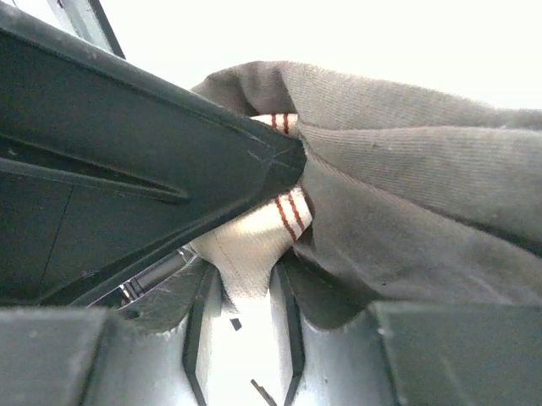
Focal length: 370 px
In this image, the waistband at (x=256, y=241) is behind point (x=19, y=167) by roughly 0.048 meters.
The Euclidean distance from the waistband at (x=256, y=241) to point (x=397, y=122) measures 0.054 meters.
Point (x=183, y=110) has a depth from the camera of 0.082 meters.
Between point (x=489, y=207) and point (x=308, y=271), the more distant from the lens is point (x=308, y=271).
